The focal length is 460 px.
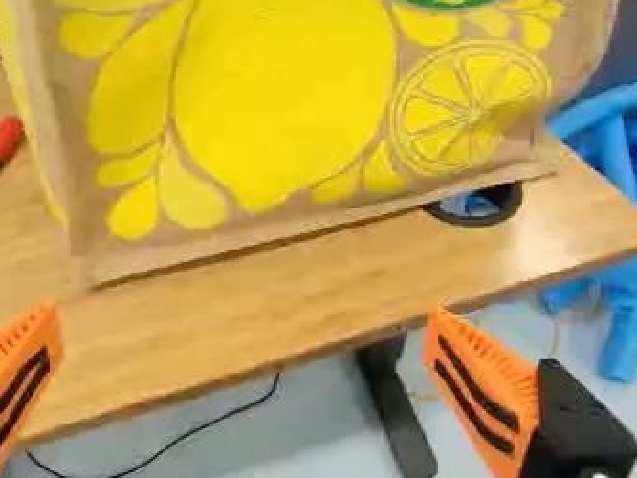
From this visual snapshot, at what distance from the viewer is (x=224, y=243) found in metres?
0.376

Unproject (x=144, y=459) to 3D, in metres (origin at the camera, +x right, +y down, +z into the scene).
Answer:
(-0.367, 0.467, 0.939)

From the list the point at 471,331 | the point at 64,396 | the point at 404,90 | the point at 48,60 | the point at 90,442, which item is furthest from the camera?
the point at 90,442

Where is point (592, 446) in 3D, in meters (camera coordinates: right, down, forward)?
(0.065, 0.050, 0.124)

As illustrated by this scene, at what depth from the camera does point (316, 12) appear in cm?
33.6

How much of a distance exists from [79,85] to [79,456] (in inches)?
37.40

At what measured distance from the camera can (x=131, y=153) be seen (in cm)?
32.9

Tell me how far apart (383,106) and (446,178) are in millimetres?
87

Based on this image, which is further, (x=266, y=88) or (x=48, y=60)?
(x=266, y=88)

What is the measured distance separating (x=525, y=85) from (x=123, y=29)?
29.7 centimetres

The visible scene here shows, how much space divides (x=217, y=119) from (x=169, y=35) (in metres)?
0.069

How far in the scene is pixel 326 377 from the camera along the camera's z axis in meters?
1.049

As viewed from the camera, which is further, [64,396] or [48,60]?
[64,396]

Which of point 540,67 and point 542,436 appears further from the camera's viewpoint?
point 540,67

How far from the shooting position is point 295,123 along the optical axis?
1.171 ft

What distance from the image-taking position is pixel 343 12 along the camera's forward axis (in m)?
0.341

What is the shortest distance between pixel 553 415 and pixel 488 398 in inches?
0.74

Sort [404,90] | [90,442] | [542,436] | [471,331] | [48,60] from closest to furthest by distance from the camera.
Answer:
[542,436] < [471,331] < [48,60] < [404,90] < [90,442]

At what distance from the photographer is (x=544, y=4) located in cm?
35.4

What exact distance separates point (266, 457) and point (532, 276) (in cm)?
74.8

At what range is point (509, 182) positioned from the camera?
43.4 centimetres

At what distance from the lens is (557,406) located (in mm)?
135

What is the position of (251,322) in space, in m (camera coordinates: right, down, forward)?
(-0.052, 0.064, 0.354)
